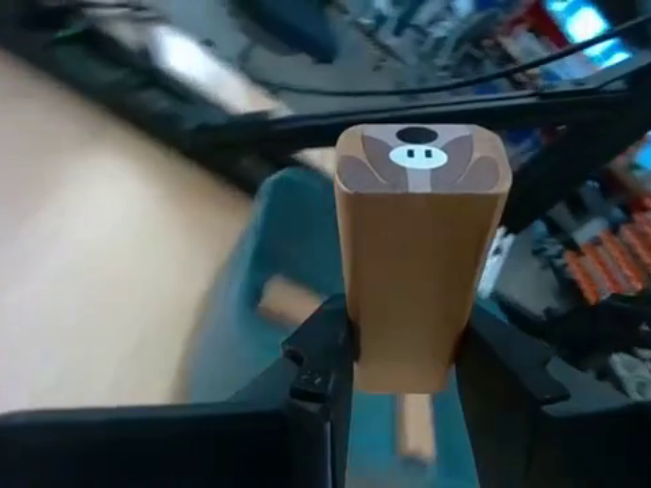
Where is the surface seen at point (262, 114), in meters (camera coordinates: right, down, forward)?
(-0.044, -0.092, 0.319)

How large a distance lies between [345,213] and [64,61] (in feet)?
0.982

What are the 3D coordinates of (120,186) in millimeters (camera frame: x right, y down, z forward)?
(-125, -35, 282)

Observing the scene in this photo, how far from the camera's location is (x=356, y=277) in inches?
3.32

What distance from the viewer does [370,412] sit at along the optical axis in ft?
0.926

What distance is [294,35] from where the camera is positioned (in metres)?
1.764

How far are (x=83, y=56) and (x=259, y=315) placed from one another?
0.212m

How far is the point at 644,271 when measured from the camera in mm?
2662

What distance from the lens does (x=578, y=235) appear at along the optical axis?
10.461 feet

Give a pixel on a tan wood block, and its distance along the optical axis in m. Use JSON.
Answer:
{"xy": [414, 246], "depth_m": 0.077}

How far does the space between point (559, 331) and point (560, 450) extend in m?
0.516

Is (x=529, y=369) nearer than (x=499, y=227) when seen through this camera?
Yes

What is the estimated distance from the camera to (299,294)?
0.294 metres

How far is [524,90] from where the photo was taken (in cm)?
29.8

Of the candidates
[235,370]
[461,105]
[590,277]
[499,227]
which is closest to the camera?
[235,370]

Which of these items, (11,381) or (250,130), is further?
(250,130)

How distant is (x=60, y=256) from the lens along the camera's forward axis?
9.06 inches

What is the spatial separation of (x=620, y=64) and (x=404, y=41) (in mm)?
3846

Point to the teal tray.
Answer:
(247,315)
